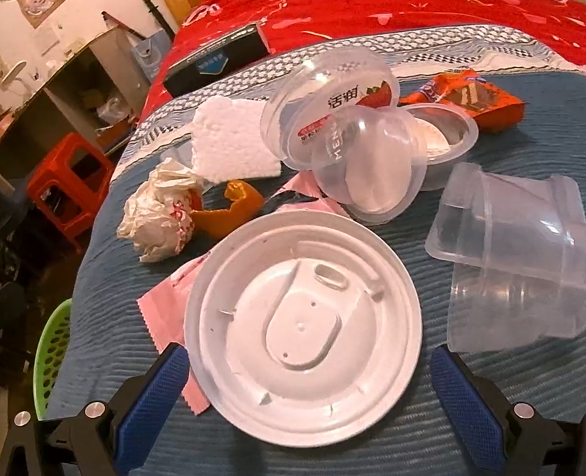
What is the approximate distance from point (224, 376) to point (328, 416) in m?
0.05

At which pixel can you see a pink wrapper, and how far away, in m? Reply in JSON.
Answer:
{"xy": [166, 303], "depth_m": 0.154}

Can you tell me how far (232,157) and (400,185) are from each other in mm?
114

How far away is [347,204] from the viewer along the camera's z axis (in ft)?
0.56

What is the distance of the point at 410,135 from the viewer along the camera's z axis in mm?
138

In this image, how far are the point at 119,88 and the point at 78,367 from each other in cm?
152.0

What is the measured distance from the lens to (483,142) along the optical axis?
6.96 inches

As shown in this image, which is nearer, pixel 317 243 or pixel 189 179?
pixel 317 243

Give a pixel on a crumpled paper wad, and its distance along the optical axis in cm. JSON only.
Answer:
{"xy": [159, 220], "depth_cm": 17.1}

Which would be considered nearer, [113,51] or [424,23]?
[424,23]

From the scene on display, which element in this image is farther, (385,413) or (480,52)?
(480,52)

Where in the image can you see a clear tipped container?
[521,259]

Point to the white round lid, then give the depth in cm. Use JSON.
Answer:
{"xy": [303, 330], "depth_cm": 12.2}

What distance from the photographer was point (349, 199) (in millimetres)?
167

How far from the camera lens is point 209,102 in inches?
7.57

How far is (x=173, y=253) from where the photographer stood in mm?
181

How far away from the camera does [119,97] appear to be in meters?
1.33

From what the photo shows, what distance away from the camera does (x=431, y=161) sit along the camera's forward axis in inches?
5.36

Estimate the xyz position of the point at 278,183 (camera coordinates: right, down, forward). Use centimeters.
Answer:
(-1.0, -3.9, 21.5)

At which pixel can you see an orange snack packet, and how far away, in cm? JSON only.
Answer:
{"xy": [468, 94], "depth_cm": 17.9}

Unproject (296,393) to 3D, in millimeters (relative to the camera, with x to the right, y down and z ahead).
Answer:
(1, 65, 113)

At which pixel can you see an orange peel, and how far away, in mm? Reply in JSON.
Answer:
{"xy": [230, 213], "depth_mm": 160}

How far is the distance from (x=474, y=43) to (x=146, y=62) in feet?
5.63
